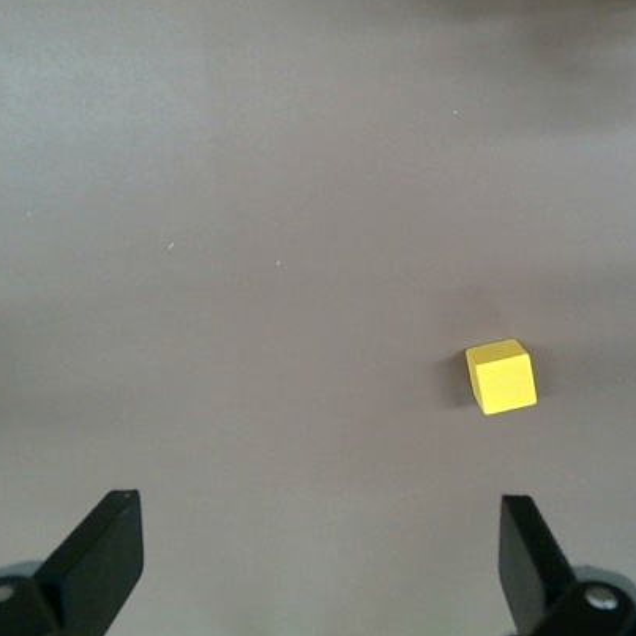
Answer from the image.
Ignore everything else; how wide is the yellow block? No need to be exact. Around 2 inches across.
